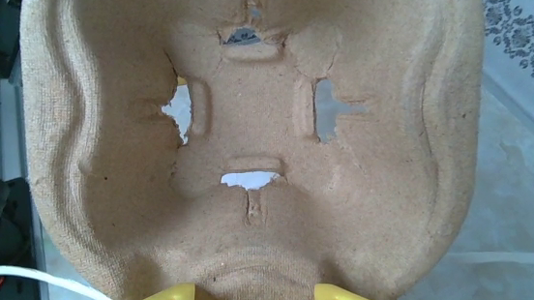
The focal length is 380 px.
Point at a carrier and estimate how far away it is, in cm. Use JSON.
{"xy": [253, 119], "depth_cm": 11.5}
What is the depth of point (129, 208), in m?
0.099
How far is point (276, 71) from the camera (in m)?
0.112
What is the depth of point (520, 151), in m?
0.553
